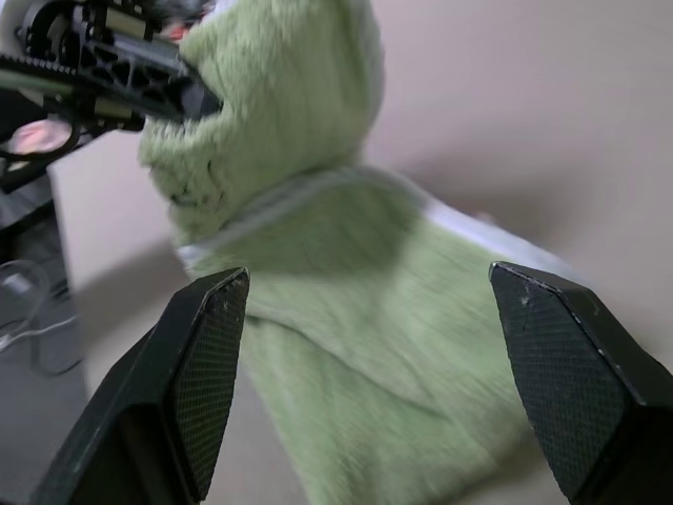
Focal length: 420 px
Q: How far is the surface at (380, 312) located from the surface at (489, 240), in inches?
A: My estimate is 2 in.
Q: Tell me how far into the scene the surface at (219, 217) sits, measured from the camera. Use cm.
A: It's about 19 cm away.
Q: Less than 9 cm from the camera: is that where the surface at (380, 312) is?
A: no
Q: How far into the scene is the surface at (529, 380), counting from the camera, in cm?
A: 8 cm or so.
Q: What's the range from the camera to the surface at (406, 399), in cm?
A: Roughly 16 cm from the viewpoint.
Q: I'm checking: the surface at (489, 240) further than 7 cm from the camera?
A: yes
